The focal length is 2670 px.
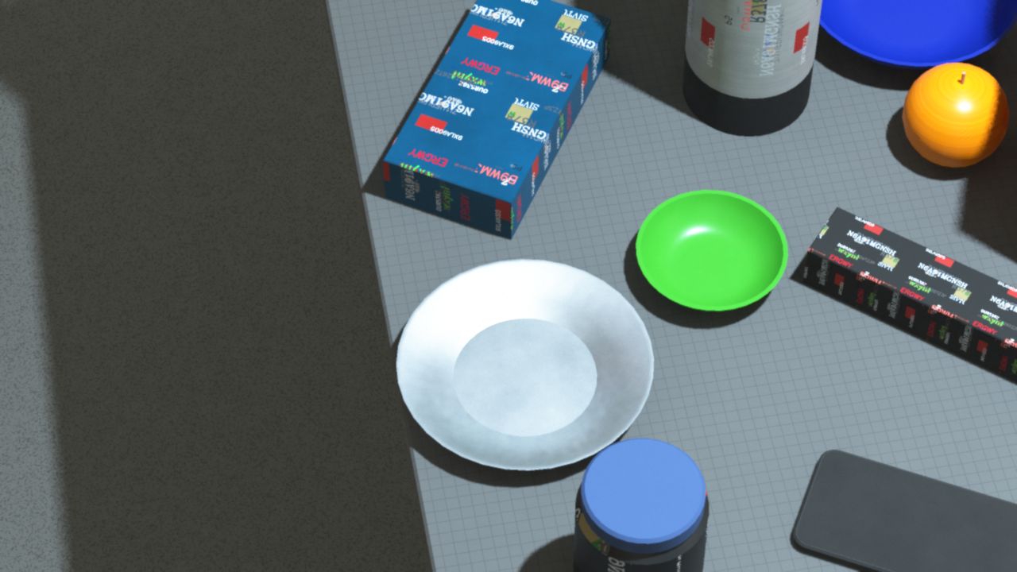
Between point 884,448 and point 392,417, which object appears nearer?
point 884,448

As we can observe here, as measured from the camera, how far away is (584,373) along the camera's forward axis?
170.1 cm

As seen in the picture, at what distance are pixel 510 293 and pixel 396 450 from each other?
812 millimetres

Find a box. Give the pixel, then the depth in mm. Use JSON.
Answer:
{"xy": [497, 112], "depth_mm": 1783}

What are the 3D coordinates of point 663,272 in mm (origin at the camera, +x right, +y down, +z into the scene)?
(102, -9, 1746)

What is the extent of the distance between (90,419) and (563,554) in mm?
1013

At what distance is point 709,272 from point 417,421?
228mm

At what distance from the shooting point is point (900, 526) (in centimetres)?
162.8

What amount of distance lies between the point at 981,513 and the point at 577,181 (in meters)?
0.36

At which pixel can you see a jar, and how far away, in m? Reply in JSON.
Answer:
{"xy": [641, 511], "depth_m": 1.517}

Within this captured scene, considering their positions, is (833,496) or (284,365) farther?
(284,365)

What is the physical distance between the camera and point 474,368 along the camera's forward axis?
170.4 cm

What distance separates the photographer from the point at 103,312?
261.8cm

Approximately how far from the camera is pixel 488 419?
168.0cm

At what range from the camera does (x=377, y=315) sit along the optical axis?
261.4 cm

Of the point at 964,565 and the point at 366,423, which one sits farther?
the point at 366,423

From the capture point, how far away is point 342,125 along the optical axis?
2.76 meters

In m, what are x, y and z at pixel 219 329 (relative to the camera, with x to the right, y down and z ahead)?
(-0.282, 0.042, 2.605)

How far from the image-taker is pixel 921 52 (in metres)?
1.86
